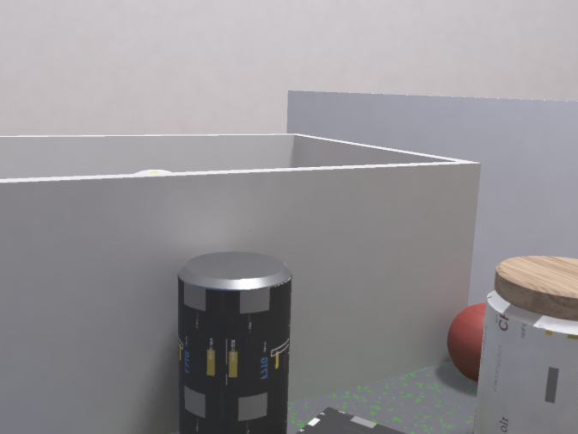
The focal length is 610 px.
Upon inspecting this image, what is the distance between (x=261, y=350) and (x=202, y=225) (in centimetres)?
9.1

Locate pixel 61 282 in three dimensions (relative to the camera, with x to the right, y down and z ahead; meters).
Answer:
(-0.129, 0.037, 0.350)

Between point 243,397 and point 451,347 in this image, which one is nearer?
point 243,397

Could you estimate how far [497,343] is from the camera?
1.100 ft

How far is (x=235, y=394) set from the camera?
338mm

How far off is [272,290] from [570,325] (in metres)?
0.155

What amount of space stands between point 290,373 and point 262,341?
0.370 feet

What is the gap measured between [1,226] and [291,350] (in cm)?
20.9

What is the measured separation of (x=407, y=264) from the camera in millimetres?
475

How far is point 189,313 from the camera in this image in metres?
0.338

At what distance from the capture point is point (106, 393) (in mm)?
376

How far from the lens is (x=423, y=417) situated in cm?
42.9

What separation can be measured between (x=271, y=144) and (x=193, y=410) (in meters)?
0.421

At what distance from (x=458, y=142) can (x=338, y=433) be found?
0.796 m

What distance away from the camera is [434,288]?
19.46 inches

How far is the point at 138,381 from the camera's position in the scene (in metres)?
0.384

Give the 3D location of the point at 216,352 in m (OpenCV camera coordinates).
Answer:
(-0.040, 0.074, 0.334)

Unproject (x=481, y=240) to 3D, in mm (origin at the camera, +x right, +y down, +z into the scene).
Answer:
(325, 40, 1024)

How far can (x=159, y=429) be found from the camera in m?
0.398
